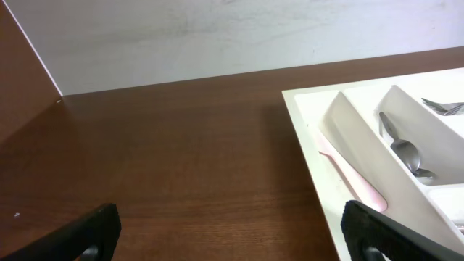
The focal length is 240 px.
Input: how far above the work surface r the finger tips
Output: 161 mm
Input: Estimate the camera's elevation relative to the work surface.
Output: 243 mm
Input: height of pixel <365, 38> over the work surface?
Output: 46 mm
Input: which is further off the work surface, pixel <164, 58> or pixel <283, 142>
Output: Pixel <164, 58>
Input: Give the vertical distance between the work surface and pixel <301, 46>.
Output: 47 mm
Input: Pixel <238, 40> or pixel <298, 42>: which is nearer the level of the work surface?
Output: Pixel <298, 42>
